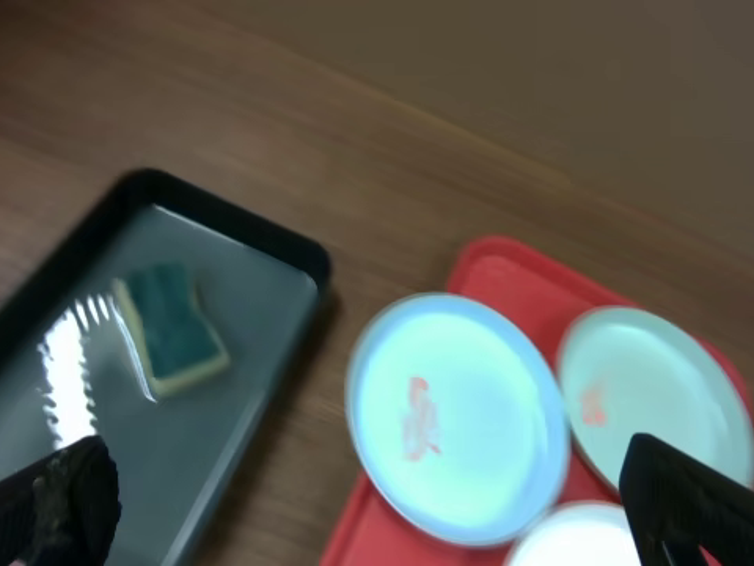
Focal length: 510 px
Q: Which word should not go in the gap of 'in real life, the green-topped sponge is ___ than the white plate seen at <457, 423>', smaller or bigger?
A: Bigger.
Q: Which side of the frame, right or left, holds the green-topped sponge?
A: Left.
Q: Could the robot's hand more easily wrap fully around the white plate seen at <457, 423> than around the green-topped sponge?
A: No.
